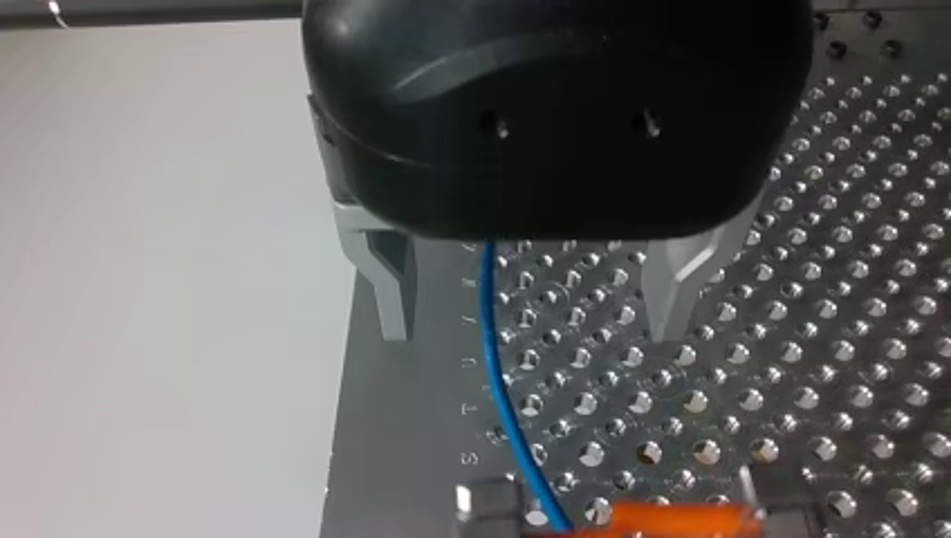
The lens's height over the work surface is 238 millimeters.
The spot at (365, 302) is 17 millimeters above the work surface.
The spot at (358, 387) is 17 millimeters above the work surface.
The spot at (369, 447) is 17 millimeters above the work surface.
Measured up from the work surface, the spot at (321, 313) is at 0 millimeters.
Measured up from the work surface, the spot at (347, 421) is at 18 millimeters.
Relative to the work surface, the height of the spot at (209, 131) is 0 millimeters.
